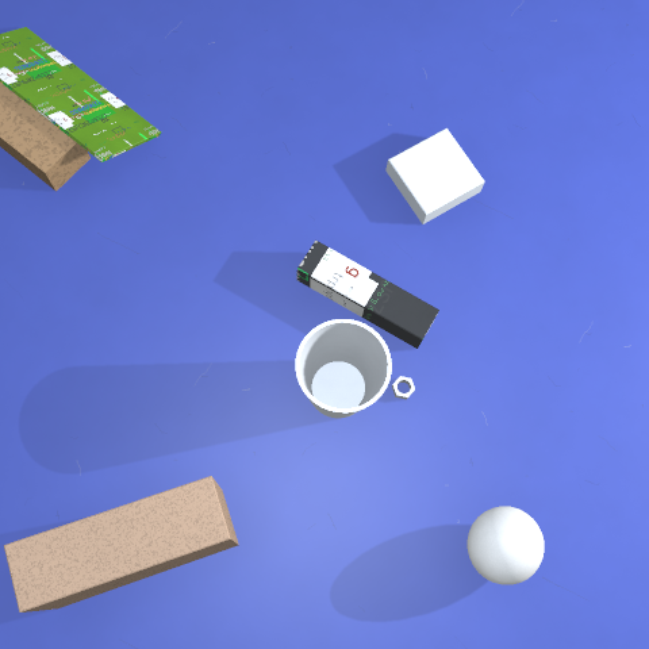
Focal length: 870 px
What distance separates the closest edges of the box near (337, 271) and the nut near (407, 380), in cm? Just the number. 2.7
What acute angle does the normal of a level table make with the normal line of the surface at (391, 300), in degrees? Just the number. 0
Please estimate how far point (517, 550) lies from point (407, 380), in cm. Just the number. 15.8
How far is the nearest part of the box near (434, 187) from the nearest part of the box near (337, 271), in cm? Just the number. 7.0
